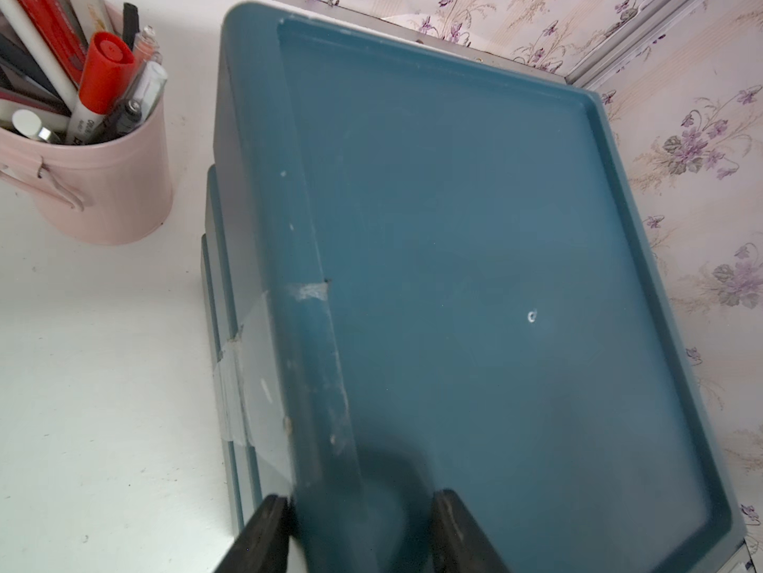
Operator: Which side of the fingers is the pen cup @ 99,189 on, and how far over?
Robot: 15.5 cm to the left, approximately.
Operator: How far must the jaws travel forward to reach the level of the pen cup @ 99,189?
Robot: It's 15.4 cm.
Operator: How far above or below the gripper's pointing line does the pen cup @ 99,189 sit in the in-hand camera?
Robot: Around 5.2 cm up, I think.
